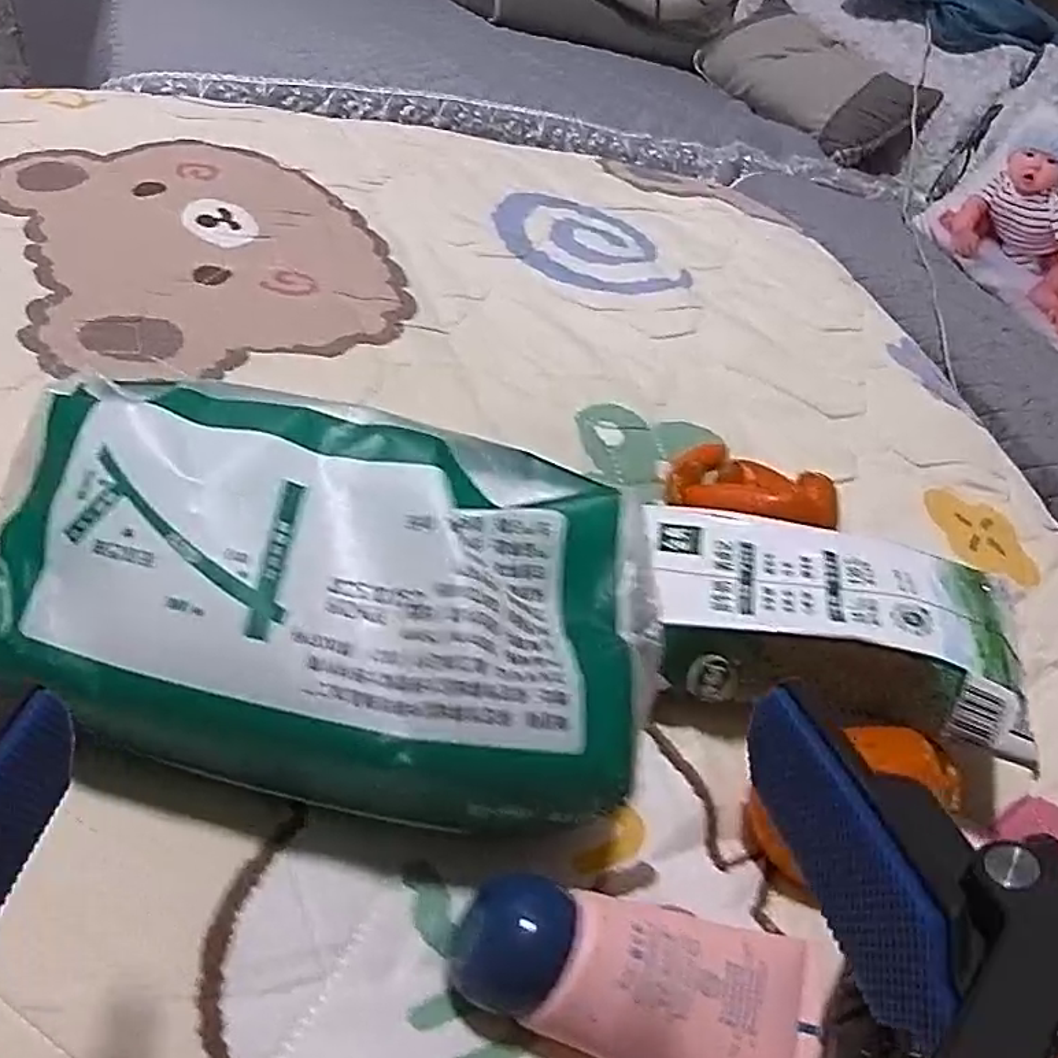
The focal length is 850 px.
The green-and-white tissue pack at column 321, row 613 less wide than 0.04 m? True or false?
False.
For this image, determine the depth of the pink tube at column 650, row 983. Answer in a sentence.
It's 0.147 m away.
